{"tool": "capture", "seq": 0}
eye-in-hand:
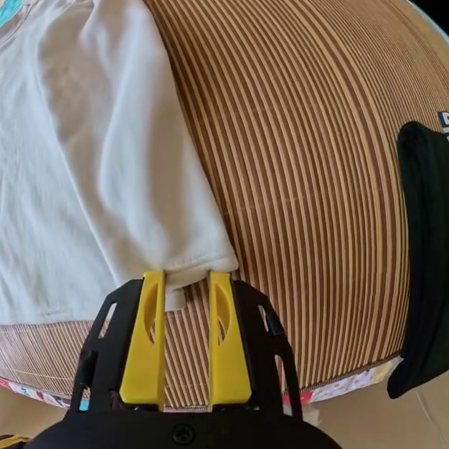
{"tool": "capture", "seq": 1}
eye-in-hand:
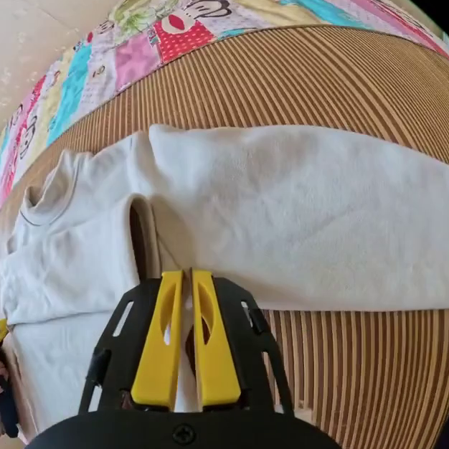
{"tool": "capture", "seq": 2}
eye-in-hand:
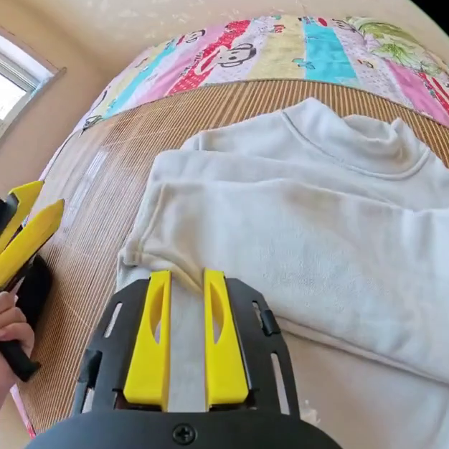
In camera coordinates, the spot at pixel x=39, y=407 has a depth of 0.142 m.
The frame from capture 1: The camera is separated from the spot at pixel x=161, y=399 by 0.044 m.
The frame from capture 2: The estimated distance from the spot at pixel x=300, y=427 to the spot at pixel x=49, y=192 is 0.739 m.
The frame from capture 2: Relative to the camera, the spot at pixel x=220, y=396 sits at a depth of 0.049 m.
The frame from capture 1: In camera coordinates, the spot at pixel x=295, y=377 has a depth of 0.121 m.
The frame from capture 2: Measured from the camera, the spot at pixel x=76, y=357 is 0.178 m away.
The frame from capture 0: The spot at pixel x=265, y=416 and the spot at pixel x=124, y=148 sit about 0.165 m from each other.
